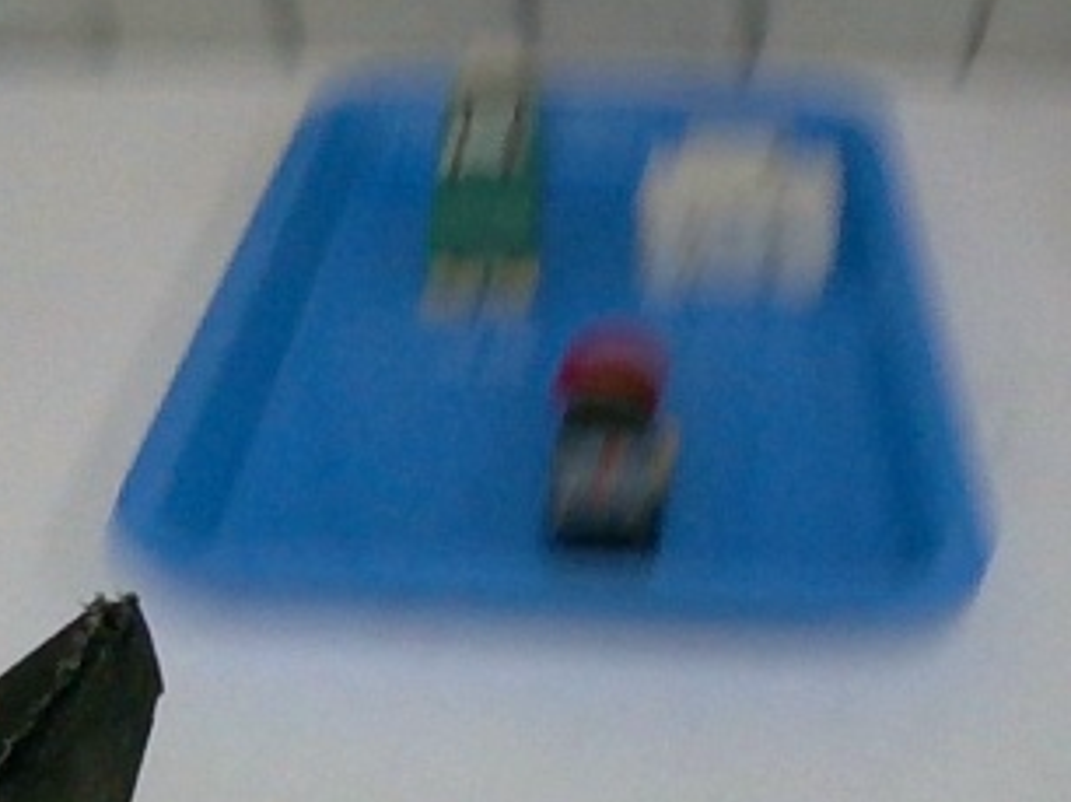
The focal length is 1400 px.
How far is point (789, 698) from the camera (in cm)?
40.9
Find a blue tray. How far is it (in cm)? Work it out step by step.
Position in the image: (348, 443)
Edge pixels: (198, 335), (936, 353)
Apparent size = √((936 − 198)² + (353 − 335)²) = 738 px
True size ≈ 26.2 cm
Distance from the camera = focal length × true size ÷ apparent size = 1400 × 26.2 ÷ 738 = 49.7 cm
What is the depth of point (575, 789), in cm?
38.3
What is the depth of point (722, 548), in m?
0.457
